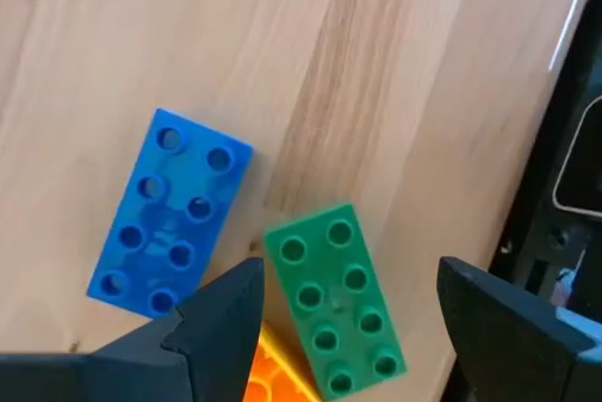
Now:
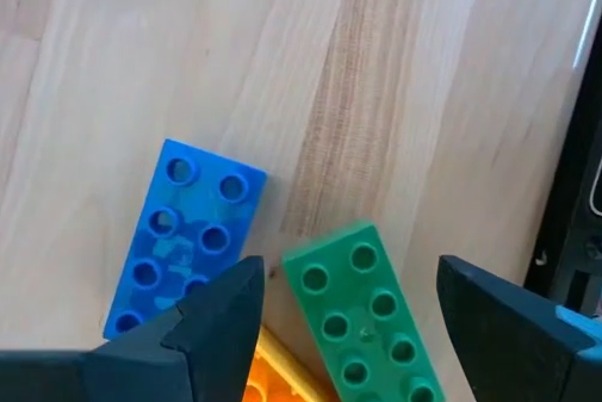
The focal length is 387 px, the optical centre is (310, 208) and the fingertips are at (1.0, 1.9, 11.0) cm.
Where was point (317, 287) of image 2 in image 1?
[295, 258]
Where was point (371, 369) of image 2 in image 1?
[340, 337]
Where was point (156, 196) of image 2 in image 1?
[145, 162]
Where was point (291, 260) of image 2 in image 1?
[272, 232]
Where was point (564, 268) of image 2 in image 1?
[526, 257]
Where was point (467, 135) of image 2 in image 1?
[446, 126]
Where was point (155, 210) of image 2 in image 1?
[144, 176]
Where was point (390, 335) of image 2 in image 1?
[360, 308]
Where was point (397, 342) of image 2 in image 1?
[366, 314]
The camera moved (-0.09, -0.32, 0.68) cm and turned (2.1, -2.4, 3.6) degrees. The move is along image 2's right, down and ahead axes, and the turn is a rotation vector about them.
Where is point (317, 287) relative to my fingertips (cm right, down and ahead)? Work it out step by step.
In image 1: (295, 258)
Lens distortion: small
Corrected for the turn = (295, 258) rotated by (-2.1, 2.4, -3.6) degrees = (315, 273)
Parallax in y = 273 - 287 = -14 px
Pixels from centre = 273 - 208 = 65 px
Depth = (focal length * move down - pixels from centre * move ahead) / parallax = (387 * (-0.32) - 65 * 0.68) / (-14) = (-123.84 - 44.2) / (-14) = -168.04 / (-14) = 12.0 cm
Right of the camera = (x - centre x) * depth / focal length = (317 - 310) * 12.0 / 387 = 0.2 cm
Down from the camera = (y - centre y) * depth / focal length = (287 - 208) * 12.0 / 387 = 2.4 cm
Offset = (right, down, depth) - fingertips = (0.2, 2.4, 12.0) - (1.0, 1.9, 11.0) = (-0.8, 0.5, 1.0) cm
Between the fingers? maybe
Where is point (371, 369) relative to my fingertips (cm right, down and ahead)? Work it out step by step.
In image 1: (340, 337)
Lens distortion: small
Corrected for the turn = (340, 337) rotated by (-2.1, 2.4, -3.6) degrees = (366, 351)
Parallax in y = 351 - 369 = -18 px
Pixels from centre = 351 - 208 = 143 px
Depth = (focal length * move down - pixels from centre * move ahead) / parallax = (387 * (-0.32) - 143 * 0.68) / (-18) = (-123.84 - 97.24) / (-18) = -221.08 / (-18) = 12.3 cm
Right of the camera = (x - centre x) * depth / focal length = (371 - 310) * 12.3 / 387 = 1.9 cm
Down from the camera = (y - centre y) * depth / focal length = (369 - 208) * 12.3 / 387 = 5.1 cm
Offset = (right, down, depth) - fingertips = (1.9, 5.1, 12.3) - (1.0, 1.9, 11.0) = (0.9, 3.2, 1.3) cm
Between the fingers? no
